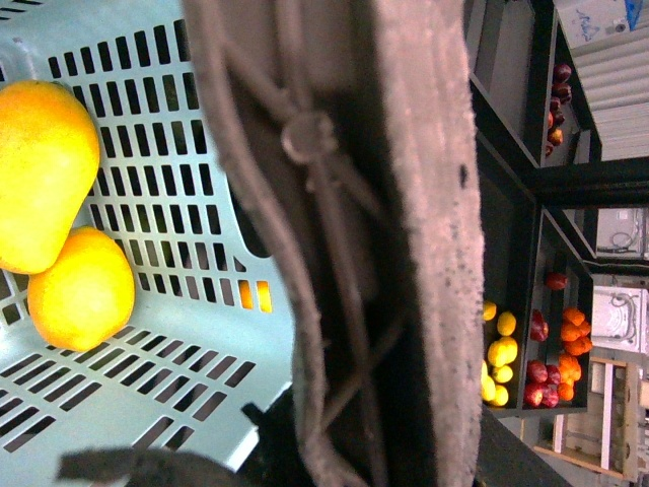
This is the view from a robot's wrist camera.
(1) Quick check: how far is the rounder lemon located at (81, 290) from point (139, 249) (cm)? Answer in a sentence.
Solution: The vector from the rounder lemon located at (81, 290) to point (139, 249) has a length of 5 cm.
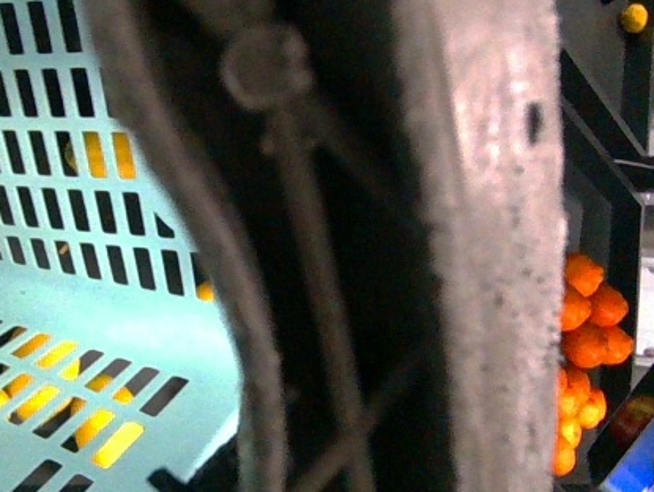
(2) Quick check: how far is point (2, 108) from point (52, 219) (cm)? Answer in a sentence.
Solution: The vector from point (2, 108) to point (52, 219) has a length of 6 cm.
